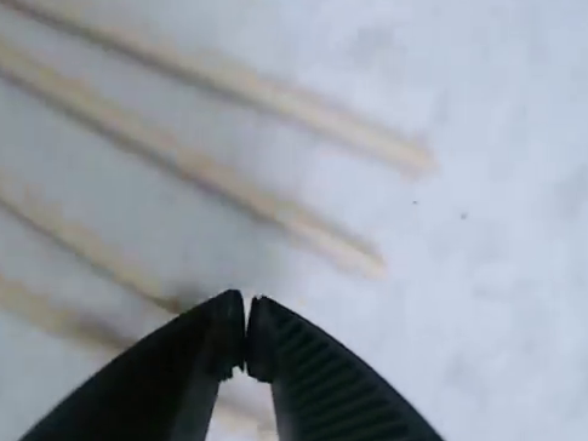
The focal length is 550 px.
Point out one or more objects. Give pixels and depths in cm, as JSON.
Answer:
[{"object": "loose chopsticks", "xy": [149, 139], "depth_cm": 12.9}]

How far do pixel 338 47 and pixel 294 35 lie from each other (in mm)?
11

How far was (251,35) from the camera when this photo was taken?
128mm

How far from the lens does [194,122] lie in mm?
130

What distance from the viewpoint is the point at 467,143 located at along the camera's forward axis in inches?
5.44

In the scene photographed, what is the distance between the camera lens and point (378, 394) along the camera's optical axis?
9.6 cm

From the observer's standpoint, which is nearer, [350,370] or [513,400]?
[350,370]

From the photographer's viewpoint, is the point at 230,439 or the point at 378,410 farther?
the point at 230,439

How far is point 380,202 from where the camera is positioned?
13.8 centimetres

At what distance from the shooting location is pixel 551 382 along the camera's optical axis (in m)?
0.15

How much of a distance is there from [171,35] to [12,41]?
0.117 ft

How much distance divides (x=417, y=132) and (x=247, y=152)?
0.138 feet

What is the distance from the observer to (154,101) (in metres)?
0.13

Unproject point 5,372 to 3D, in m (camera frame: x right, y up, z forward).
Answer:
(-0.072, -0.038, 0.133)

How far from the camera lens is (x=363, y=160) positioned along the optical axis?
13.6 cm

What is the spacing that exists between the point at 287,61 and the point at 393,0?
2.9cm

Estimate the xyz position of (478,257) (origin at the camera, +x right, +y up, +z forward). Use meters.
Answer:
(0.047, -0.010, 0.143)
